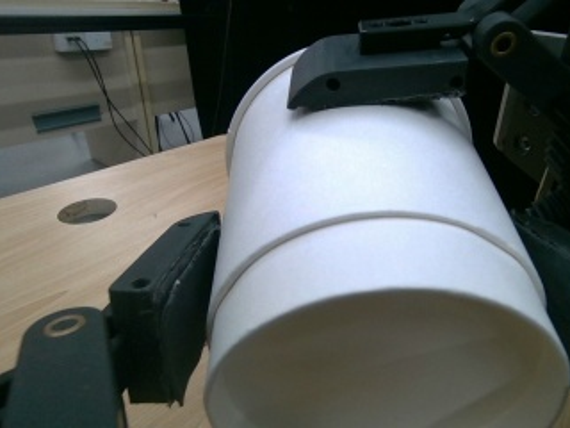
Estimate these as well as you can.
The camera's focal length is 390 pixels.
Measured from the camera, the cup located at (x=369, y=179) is 62 mm away.
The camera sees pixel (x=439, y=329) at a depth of 55 mm.
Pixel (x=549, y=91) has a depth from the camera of 78 mm.
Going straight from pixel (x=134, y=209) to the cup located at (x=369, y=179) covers 359 mm.
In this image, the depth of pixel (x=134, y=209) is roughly 385 mm.
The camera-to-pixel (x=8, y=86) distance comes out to 1242 mm.
